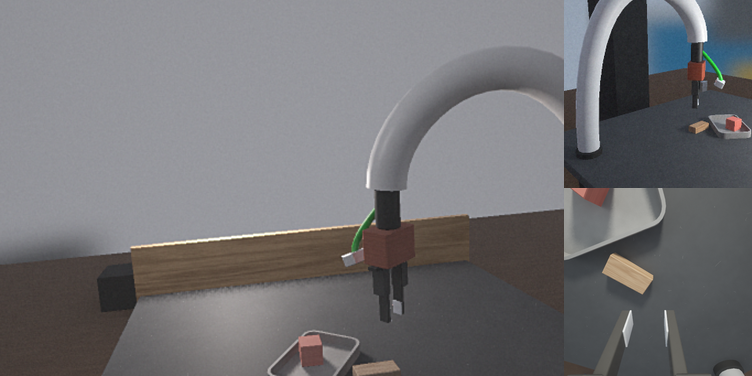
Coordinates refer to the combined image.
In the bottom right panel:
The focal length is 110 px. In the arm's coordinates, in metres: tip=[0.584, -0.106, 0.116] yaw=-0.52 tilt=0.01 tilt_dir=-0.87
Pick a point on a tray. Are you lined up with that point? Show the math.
Tray: at (609, 218)
Going straight down, the gripper lands at: (651, 281)
Offset right in the picture ≈ -0.065 m
Offset up in the picture ≈ 0.102 m
Picture right, in the arm's axes = (cos(yaw), sin(yaw)) = (cos(-0.52), sin(-0.52)) = (0.868, -0.497)
Picture up, in the arm's axes = (-sin(yaw), cos(yaw)) = (0.497, 0.868)
Move = offset right · picture right + offset up · picture up = -0.065 · (0.868, -0.497) + 0.102 · (0.497, 0.868) = (-0.006, 0.121) m
Goal = tip + move = (0.584, -0.106) + (-0.006, 0.121) = (0.578, 0.015) m
Length of the move = √((-0.006)² + 0.121²) = 0.121 m
Lined up (within 0.02 m)? 0.121 ≥ 0.02, so no
